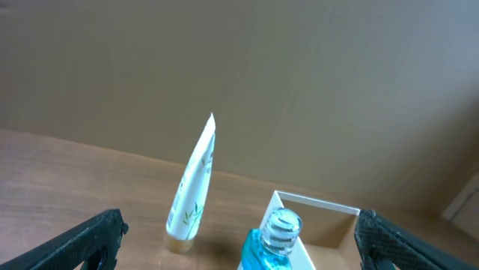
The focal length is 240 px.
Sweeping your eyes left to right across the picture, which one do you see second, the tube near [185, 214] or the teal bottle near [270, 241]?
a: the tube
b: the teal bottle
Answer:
b
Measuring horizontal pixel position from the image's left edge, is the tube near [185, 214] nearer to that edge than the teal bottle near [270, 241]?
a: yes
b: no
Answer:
a
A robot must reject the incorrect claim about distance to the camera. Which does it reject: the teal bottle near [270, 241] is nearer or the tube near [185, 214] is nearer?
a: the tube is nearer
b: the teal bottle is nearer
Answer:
a
